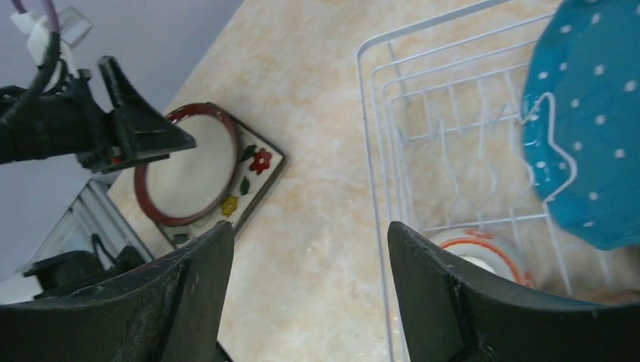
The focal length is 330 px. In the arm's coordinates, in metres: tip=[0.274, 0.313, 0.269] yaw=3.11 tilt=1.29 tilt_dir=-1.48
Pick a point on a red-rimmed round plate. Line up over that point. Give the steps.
Red-rimmed round plate: at (183, 182)
Going straight down, the gripper lands at: (403, 282)
Offset right in the image ≈ -0.323 m
Offset up in the image ≈ 0.162 m
Image right, in the arm's axes = (cos(yaw), sin(yaw)) = (cos(3.11), sin(3.11)) = (-1.000, 0.032)
Image up, in the arm's axes = (-sin(yaw), cos(yaw)) = (-0.032, -1.000)
Move = offset right × image right + offset up × image up = -0.323 × (-1.000, 0.032) + 0.162 × (-0.032, -1.000) = (0.318, -0.172) m
New position = tip + move = (0.274, 0.313) + (0.318, -0.172) = (0.592, 0.141) m
Length of the move = √(0.318² + (-0.172)²) = 0.362 m
Lined up already (within 0.02 m)? 0.362 ≥ 0.02, so no
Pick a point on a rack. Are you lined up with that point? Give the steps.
Rack: at (452, 173)
Going straight down, the gripper lands at: (403, 282)
Offset right in the image ≈ 0.069 m
Offset up in the image ≈ 0.119 m
Image right, in the arm's axes = (cos(yaw), sin(yaw)) = (cos(3.11), sin(3.11)) = (-1.000, 0.032)
Image up, in the arm's axes = (-sin(yaw), cos(yaw)) = (-0.032, -1.000)
Move = offset right × image right + offset up × image up = 0.069 × (-1.000, 0.032) + 0.119 × (-0.032, -1.000) = (-0.073, -0.117) m
New position = tip + move = (0.274, 0.313) + (-0.073, -0.117) = (0.201, 0.196) m
Length of the move = √((-0.073)² + (-0.117)²) = 0.138 m
Lined up (within 0.02 m)? 0.138 ≥ 0.02, so no
